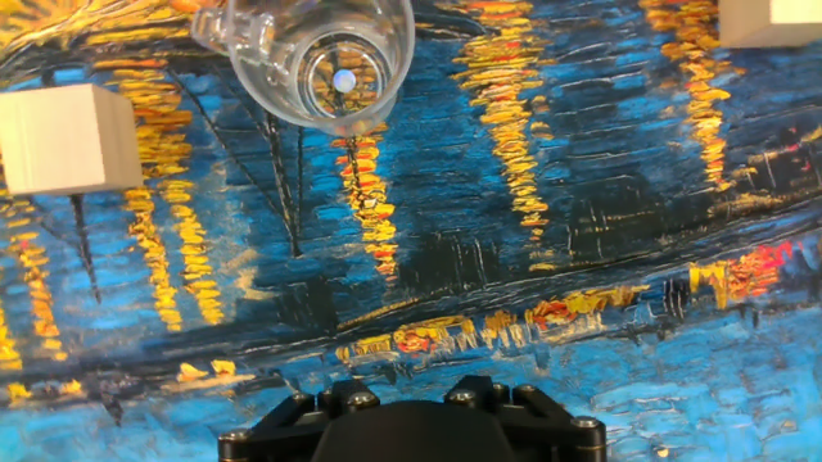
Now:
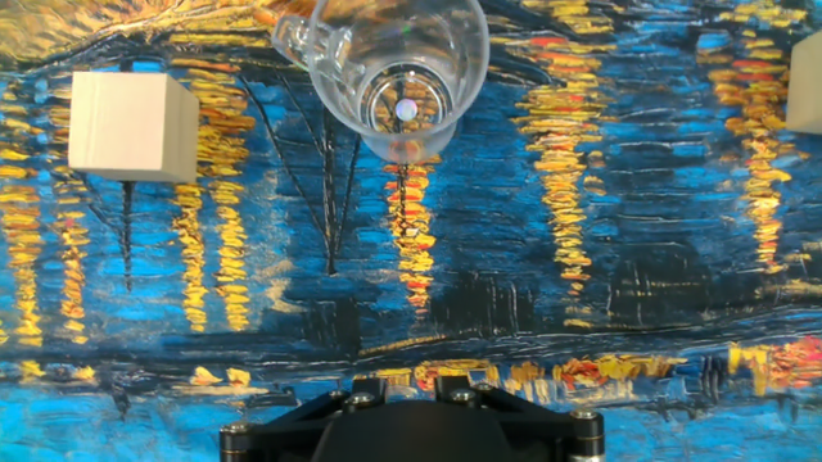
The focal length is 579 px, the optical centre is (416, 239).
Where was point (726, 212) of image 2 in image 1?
[671, 138]
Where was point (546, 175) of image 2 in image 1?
[493, 127]
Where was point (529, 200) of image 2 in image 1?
[481, 155]
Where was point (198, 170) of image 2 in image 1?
[144, 172]
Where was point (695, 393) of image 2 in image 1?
[661, 315]
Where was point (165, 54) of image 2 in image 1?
[86, 58]
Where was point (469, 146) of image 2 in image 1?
[413, 109]
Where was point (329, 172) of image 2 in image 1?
[277, 155]
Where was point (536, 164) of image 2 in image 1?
[482, 118]
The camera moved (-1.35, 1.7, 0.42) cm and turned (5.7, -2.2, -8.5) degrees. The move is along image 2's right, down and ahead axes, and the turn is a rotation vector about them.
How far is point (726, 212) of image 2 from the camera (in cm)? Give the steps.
In image 1: (671, 138)
Lens distortion: small
Without the rotation = (671, 138) rotated by (-5.7, 2.2, 8.5) degrees = (704, 236)
Parallax in y = 236 − 212 = 24 px
Pixels from centre = 236 − 239 = -3 px
Depth = (focal length × move down − pixels from centre × move ahead) ÷ parallax = (579 × 1.7 − (-3) × 0.42) ÷ 24 = (984.3 − (-1.26)) ÷ 24 = 985.56 ÷ 24 = 41.1 cm
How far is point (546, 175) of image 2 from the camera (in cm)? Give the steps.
In image 1: (493, 127)
Lens distortion: small
Without the rotation = (493, 127) rotated by (-5.7, 2.2, 8.5) degrees = (526, 199)
Parallax in y = 199 − 175 = 24 px
Pixels from centre = 199 − 239 = -40 px
Depth = (focal length × move down − pixels from centre × move ahead) ÷ parallax = (579 × 1.7 − (-40) × 0.42) ÷ 24 = (984.3 − (-16.8)) ÷ 24 = 1001.1 ÷ 24 = 41.7 cm
